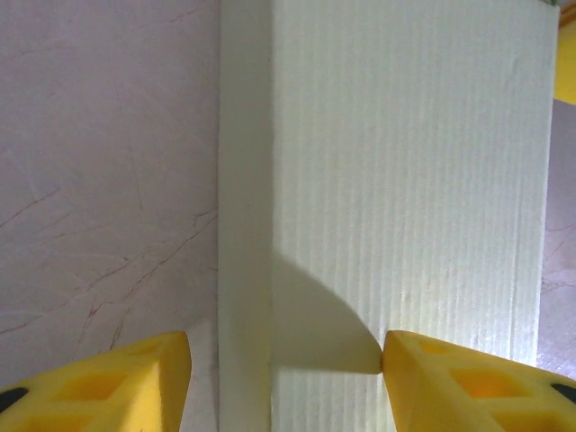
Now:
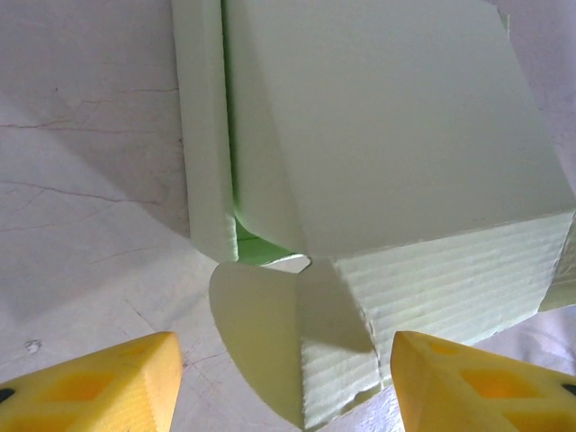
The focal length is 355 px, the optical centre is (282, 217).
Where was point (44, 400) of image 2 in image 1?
on the gripper
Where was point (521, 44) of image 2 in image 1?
out of view
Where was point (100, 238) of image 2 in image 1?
out of view
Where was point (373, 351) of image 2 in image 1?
moved
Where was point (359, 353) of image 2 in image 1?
moved
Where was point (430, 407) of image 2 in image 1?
on the gripper
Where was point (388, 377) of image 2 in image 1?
moved
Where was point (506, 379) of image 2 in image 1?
on the gripper
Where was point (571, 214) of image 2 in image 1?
out of view
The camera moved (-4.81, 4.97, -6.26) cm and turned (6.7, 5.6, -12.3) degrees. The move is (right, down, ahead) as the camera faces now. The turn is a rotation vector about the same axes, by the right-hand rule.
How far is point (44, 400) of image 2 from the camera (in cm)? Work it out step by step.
Match in image 1: it moves with the camera, so can't triangulate
Estimated depth ≈ 6.0 cm
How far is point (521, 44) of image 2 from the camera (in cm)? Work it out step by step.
Match in image 1: out of view, so can't triangulate
Estimated depth ≈ 25.7 cm
